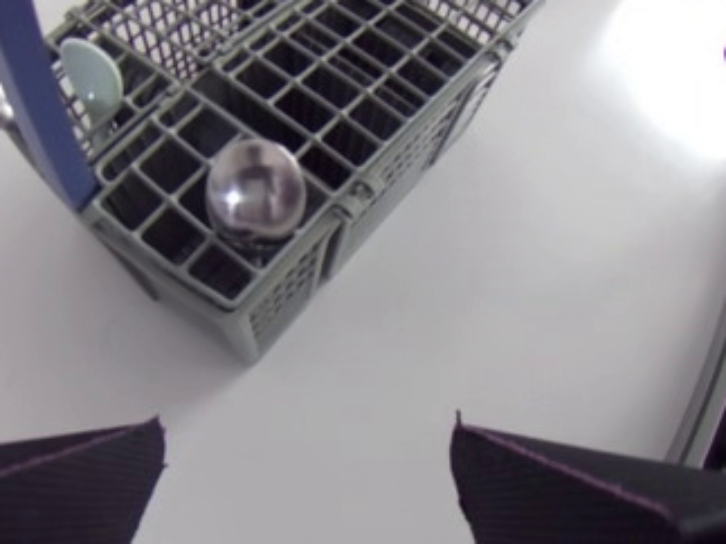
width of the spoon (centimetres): 3
